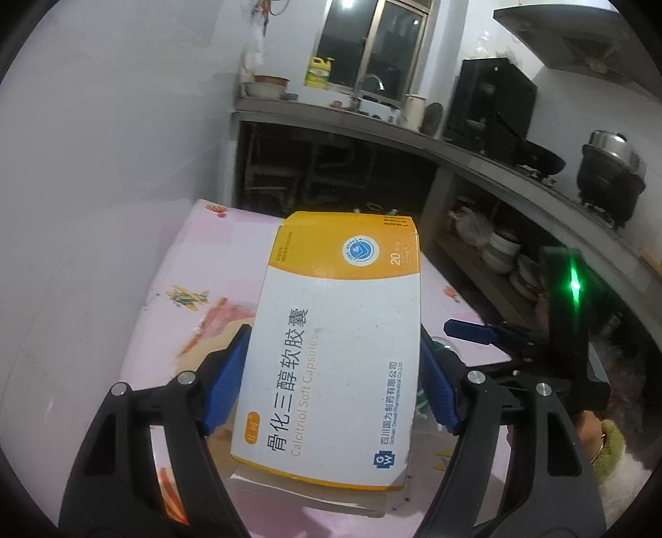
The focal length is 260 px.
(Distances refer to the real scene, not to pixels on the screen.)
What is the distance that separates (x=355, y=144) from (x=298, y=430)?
57.26 inches

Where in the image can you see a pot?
(612, 166)

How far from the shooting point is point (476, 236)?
3.340 feet

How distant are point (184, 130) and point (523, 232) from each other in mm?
1495

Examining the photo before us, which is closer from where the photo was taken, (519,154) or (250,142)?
(519,154)

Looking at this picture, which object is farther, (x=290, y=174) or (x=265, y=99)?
(x=290, y=174)

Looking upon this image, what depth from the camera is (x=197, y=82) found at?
39.2cm

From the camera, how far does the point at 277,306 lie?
116 mm

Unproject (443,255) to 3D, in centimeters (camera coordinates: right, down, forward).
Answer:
(56.9, -4.2, 122.9)

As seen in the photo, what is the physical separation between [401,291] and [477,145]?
1.380 meters

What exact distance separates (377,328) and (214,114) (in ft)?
2.648

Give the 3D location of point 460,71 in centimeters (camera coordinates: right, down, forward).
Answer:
(79.0, -119.6, 109.6)

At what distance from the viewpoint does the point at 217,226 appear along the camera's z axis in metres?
0.515

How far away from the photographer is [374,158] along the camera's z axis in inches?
55.20

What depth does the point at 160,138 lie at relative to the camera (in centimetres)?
31.0

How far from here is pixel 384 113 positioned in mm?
1458

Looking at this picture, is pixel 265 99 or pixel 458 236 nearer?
pixel 265 99

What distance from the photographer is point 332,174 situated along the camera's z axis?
1.449 m

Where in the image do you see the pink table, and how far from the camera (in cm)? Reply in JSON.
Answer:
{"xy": [199, 257], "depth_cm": 41.7}
